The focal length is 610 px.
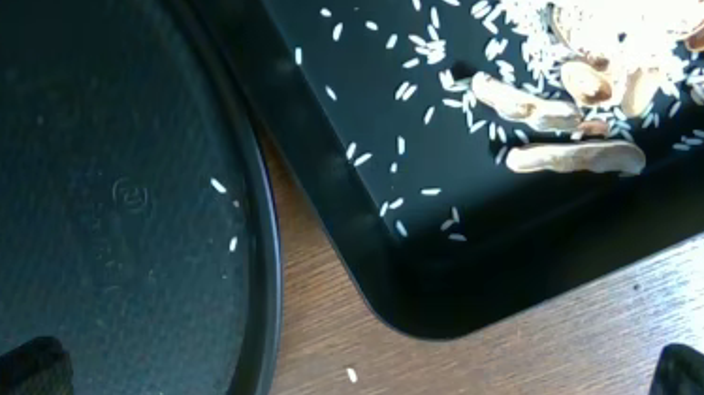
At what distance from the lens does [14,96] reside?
0.231 m

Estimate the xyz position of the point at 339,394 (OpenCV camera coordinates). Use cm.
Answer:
(-0.5, 8.1, 26.2)

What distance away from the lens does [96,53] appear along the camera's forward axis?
22.2 cm

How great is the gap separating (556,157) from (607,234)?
0.102 feet

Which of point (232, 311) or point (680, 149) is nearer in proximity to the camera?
point (680, 149)

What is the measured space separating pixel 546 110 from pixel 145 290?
0.170 m

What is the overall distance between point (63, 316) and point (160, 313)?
43mm

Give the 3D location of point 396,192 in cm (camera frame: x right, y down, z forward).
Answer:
(1.7, -0.2, 22.8)

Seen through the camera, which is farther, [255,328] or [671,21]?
[255,328]

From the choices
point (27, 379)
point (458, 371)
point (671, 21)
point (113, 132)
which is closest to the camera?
point (27, 379)

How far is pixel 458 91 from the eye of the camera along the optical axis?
0.704ft

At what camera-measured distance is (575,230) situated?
8.62 inches

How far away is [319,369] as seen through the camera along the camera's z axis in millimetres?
259

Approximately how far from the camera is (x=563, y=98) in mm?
211

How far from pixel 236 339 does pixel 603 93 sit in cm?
16.9

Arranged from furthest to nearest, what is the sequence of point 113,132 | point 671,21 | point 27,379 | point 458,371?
point 458,371
point 113,132
point 671,21
point 27,379

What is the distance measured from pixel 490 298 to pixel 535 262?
0.072ft

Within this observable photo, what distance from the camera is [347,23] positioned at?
0.211 meters

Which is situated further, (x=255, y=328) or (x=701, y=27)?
(x=255, y=328)

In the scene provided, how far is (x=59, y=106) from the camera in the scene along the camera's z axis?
0.230m

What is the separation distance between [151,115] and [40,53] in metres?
0.047

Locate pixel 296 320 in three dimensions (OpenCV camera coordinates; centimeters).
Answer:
(-2.2, 5.0, 25.3)

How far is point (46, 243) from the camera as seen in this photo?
24.9 centimetres
